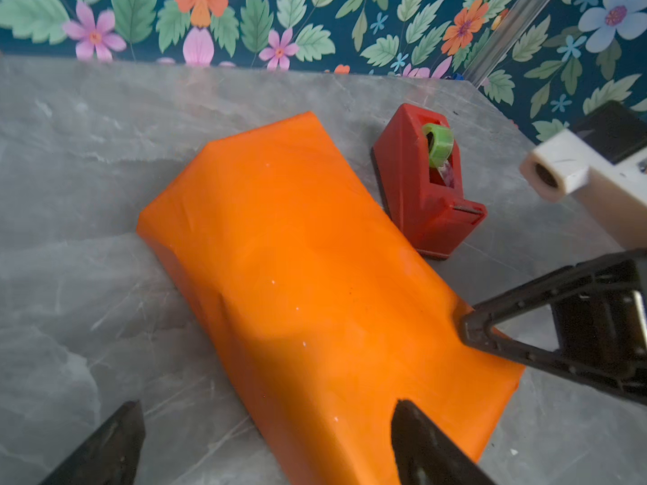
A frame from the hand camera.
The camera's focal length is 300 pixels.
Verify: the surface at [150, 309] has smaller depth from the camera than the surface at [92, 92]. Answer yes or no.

Yes.

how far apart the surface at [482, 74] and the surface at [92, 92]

749 mm.

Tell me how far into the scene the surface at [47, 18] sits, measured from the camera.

284 mm.

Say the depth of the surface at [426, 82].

625 mm.

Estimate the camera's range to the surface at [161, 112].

305 mm.

